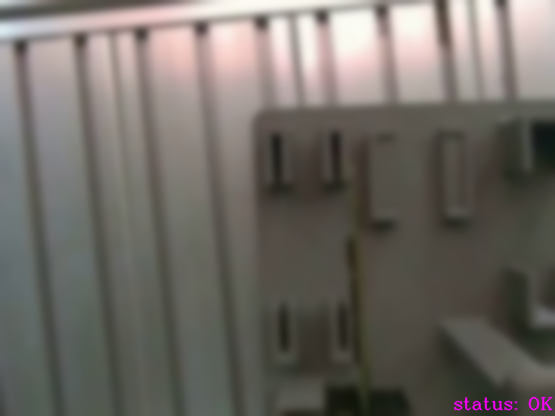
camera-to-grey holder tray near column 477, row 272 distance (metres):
0.371
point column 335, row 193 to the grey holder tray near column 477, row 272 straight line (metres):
0.105
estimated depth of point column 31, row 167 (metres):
0.399
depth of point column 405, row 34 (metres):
0.377
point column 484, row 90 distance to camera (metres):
0.373
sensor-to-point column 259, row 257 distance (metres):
0.382
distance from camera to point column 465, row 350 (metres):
0.314
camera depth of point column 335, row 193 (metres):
0.375
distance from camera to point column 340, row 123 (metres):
0.368
